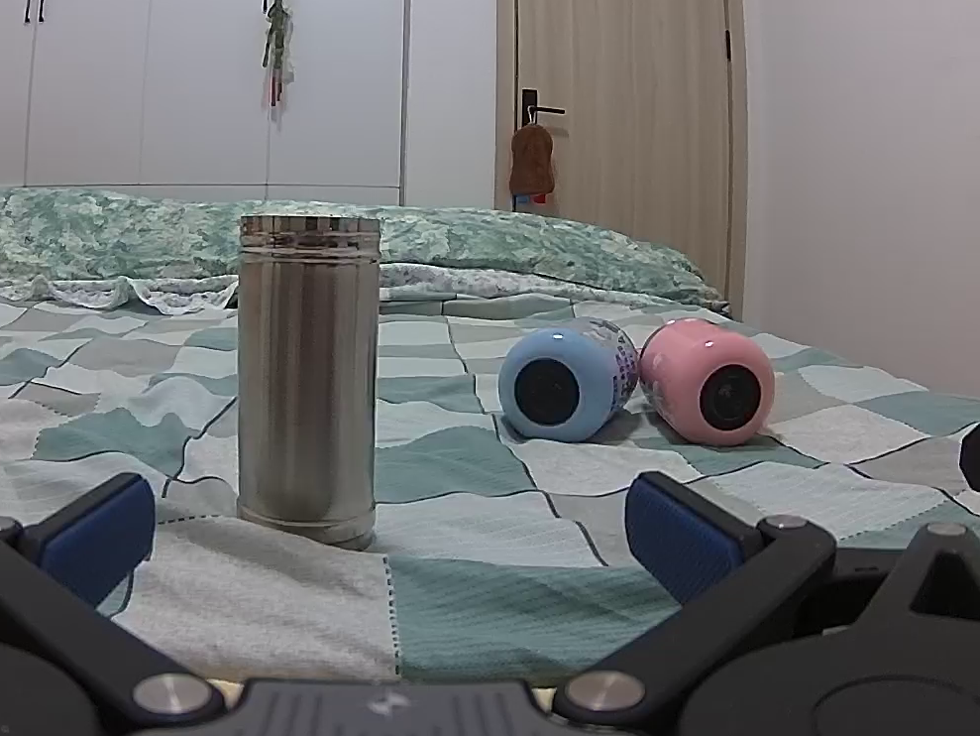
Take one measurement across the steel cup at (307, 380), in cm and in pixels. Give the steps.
Physical span ≈ 5.9 cm
Edges: (238, 379), (375, 382)
Span in pixels = √((375 − 238)² + (382 − 379)²) = 137 px
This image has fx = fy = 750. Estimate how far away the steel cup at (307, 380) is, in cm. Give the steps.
Distance from the camera = focal length × physical span / span in pixels = 750 × 5.9 / 137 = 32.3 cm
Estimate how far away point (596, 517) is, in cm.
34.9
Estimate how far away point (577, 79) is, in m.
2.379
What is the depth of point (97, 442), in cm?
40.6
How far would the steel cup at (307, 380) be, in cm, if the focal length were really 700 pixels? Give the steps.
Distance from the camera = focal length × physical span / span in pixels = 700 × 5.9 / 137 = 30.1 cm
